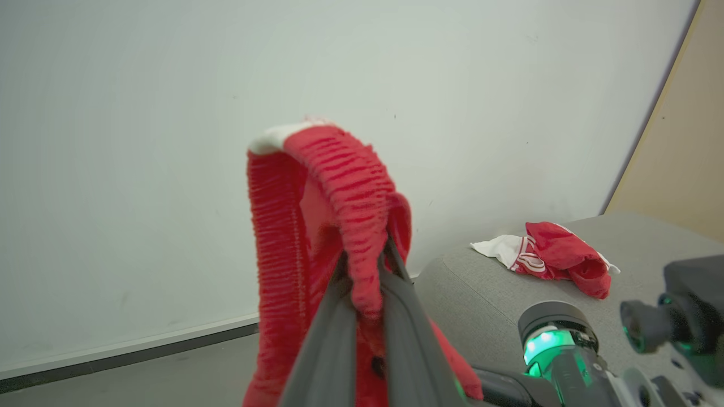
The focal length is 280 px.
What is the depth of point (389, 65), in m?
0.622
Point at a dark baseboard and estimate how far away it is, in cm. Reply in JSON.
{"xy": [69, 373], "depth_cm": 57.8}
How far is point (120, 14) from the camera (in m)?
0.396
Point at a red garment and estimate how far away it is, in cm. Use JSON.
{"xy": [574, 263], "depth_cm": 48.3}
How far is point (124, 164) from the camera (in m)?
0.481
